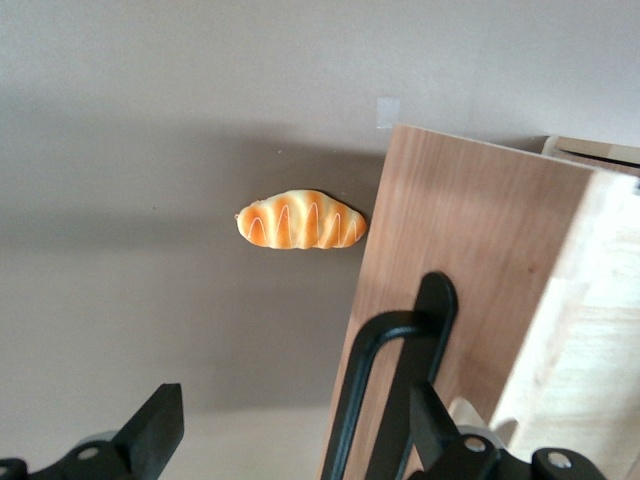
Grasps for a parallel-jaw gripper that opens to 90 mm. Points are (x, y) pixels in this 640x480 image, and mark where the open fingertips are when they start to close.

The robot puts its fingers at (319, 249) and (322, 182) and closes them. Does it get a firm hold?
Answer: Yes

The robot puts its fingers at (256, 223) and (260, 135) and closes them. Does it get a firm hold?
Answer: No

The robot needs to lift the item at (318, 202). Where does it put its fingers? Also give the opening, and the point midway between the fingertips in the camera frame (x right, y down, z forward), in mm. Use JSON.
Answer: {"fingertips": [[300, 251], [307, 178]], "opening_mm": 80, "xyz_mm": [-20, -31, 411]}

